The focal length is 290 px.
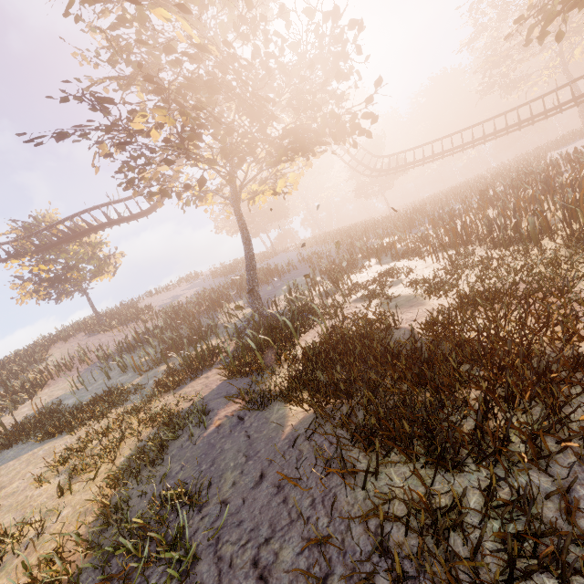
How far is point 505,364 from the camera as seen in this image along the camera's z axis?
4105 millimetres

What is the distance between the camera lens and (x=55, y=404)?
12688mm

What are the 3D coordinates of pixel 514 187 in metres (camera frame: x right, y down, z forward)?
(13.45, -6.32, 17.67)

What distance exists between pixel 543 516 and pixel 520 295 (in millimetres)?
5052

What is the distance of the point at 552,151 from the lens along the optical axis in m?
35.9

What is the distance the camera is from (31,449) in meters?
9.86

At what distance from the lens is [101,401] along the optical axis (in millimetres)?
11109

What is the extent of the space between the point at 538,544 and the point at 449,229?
1577cm

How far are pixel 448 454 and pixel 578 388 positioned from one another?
1.90 meters

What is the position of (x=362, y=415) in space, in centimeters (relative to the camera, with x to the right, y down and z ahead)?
(115, 202, 477)

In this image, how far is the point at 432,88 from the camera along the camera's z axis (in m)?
74.8

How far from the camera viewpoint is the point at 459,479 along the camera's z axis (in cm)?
310

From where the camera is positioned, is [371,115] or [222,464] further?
[371,115]

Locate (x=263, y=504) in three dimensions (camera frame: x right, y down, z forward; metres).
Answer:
(-0.38, 2.79, 3.85)

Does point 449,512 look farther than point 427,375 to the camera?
No

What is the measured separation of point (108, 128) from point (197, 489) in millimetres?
9974

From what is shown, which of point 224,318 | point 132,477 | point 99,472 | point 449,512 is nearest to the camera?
point 449,512

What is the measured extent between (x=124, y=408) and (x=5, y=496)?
3.11 m

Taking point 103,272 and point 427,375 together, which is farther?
point 103,272

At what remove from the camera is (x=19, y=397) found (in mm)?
16625

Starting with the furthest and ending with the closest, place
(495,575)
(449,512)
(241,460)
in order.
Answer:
(241,460) > (449,512) > (495,575)

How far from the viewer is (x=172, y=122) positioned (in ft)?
30.8

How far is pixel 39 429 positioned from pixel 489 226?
61.0ft
